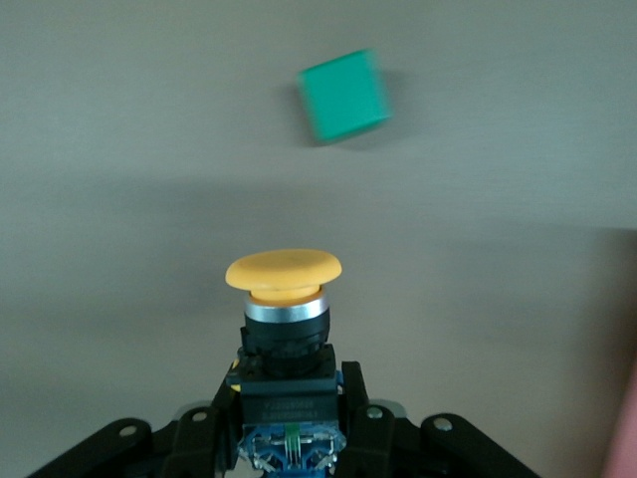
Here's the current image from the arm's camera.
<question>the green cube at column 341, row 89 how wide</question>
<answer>My estimate is 5.3 cm.</answer>
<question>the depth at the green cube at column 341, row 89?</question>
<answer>25.8 cm, roughly.</answer>
